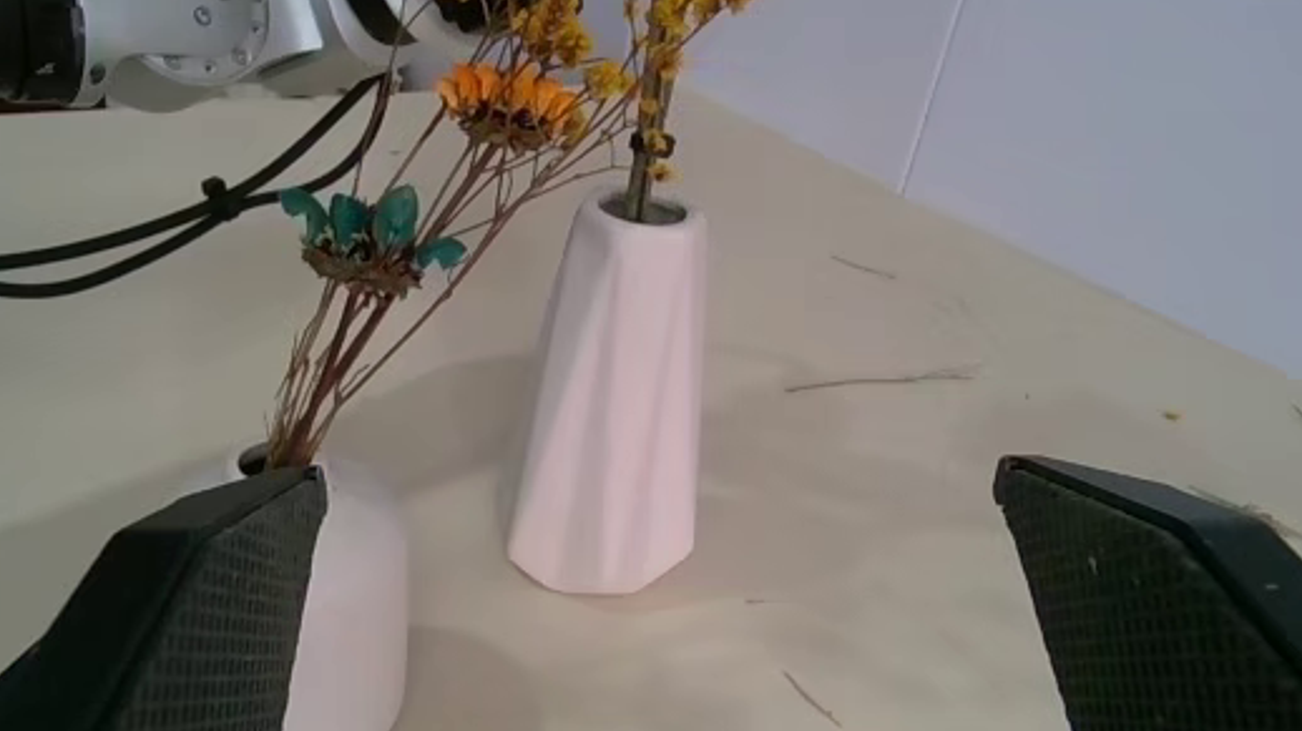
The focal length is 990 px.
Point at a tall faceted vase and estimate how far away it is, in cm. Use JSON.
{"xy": [607, 471], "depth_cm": 34.8}
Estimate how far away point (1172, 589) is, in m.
0.07
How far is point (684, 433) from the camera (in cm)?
35.5
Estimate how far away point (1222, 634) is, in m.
0.07
